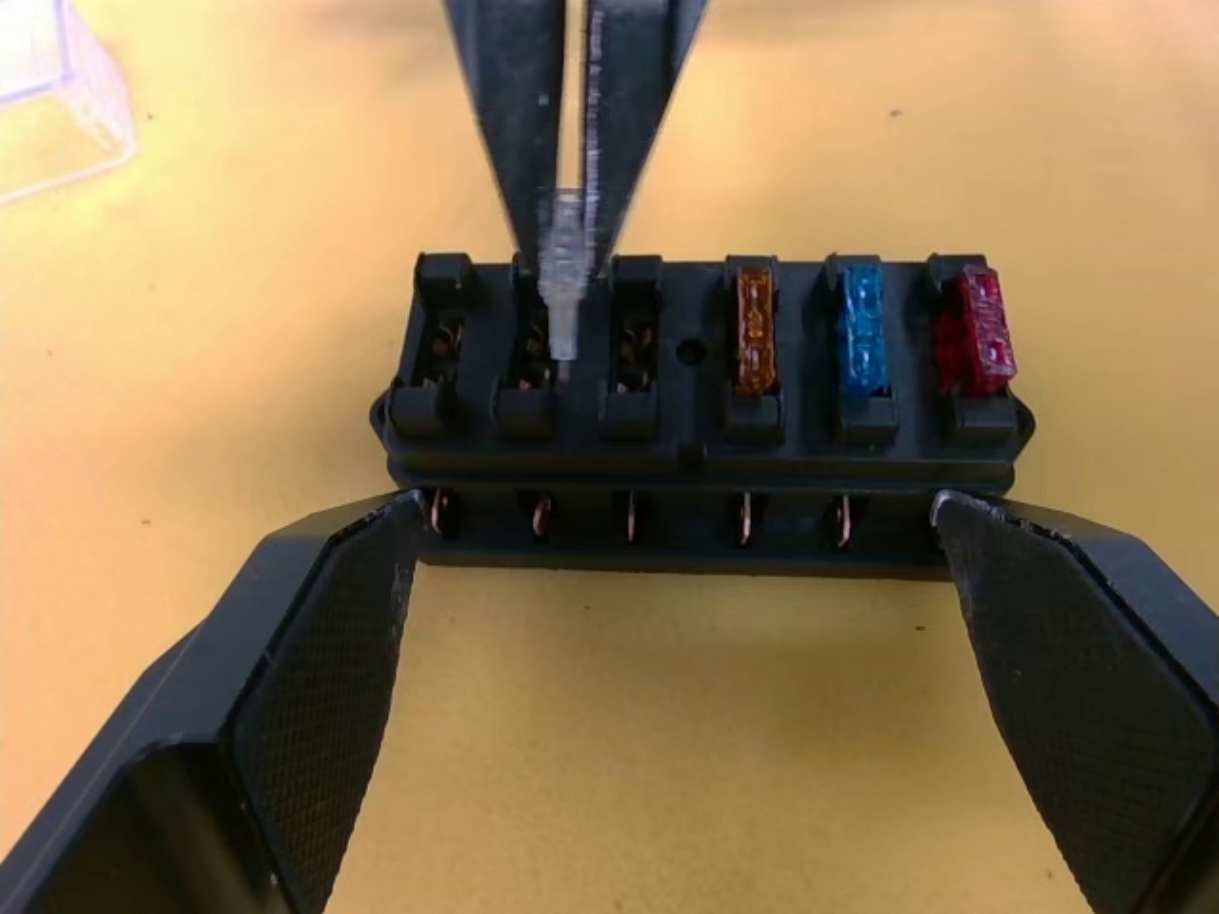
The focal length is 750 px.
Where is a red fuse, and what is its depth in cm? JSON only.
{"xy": [976, 353], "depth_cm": 10.3}
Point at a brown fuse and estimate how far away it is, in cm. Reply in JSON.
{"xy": [755, 284], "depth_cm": 11.1}
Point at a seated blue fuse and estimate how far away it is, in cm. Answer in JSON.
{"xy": [861, 322], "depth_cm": 10.8}
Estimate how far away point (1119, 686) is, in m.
0.065
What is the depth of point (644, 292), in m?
0.115
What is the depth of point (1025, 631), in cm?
8.0
